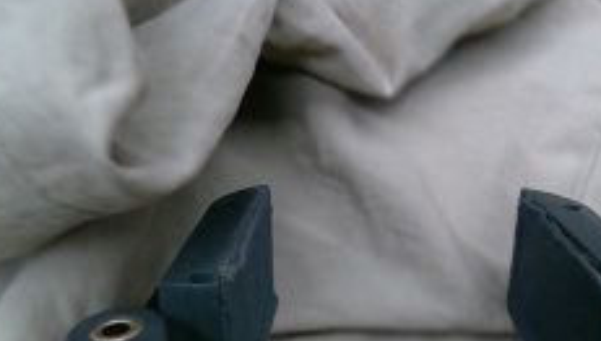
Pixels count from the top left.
Compute the norm of the vector from the spot at pixel <201, 232> to the spot at pixel <186, 232>. (Unit: millimetres) Tell me briefly. -> I get 21 mm.
From where this photo was taken, how far away is the spot at pixel <599, 123>? (Unit: millimetres) Tell me briefly. -> Looks like 112 mm.
What's the camera depth reading for the spot at pixel <53, 261>? (Unit: millimetres) Tell me briefly. -> Roughly 95 mm.
